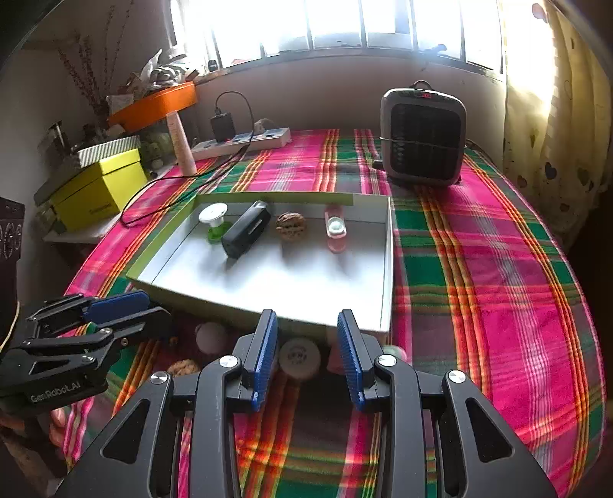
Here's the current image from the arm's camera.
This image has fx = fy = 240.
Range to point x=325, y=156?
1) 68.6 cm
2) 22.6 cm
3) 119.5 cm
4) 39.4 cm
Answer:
4
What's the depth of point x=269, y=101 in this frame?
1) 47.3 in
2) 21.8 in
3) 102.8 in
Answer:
2
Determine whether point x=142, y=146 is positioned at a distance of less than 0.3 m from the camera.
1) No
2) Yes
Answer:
1
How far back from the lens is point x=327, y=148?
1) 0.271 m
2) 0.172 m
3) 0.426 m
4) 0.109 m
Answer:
3
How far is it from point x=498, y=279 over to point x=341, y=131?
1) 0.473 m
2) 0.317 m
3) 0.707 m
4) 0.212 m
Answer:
1
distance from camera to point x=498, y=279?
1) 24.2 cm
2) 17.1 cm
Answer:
2
